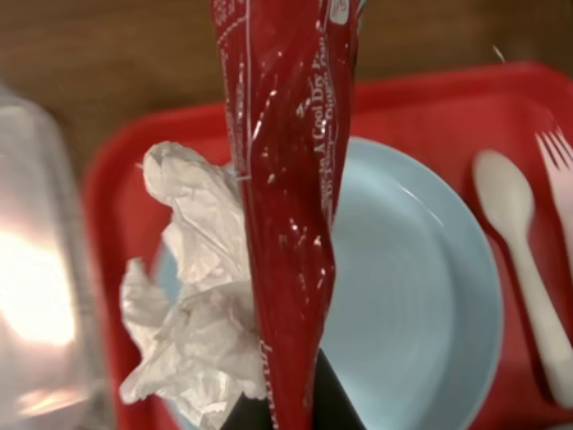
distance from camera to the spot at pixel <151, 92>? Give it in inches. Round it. 9 inches
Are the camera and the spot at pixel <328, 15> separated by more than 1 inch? yep
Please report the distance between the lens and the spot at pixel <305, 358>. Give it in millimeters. 64 millimeters
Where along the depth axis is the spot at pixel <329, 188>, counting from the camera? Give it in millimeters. 65 millimeters
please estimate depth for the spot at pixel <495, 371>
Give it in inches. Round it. 9 inches
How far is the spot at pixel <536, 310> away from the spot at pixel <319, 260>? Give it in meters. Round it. 0.23 meters
